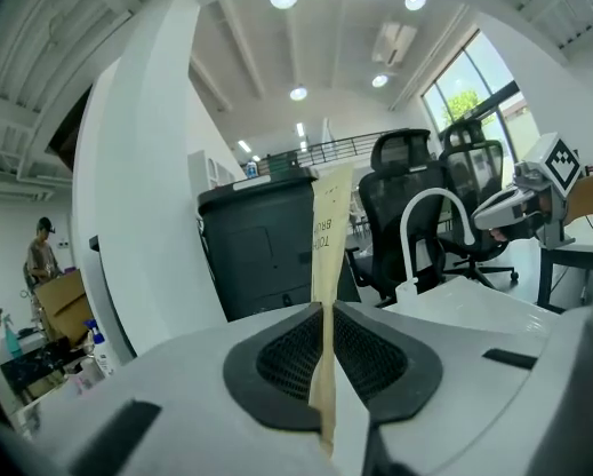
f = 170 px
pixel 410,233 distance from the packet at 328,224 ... 32.7in
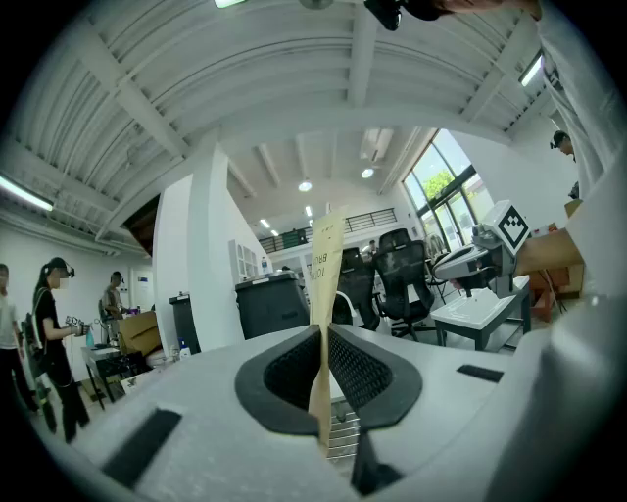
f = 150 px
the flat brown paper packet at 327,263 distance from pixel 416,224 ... 269.7in
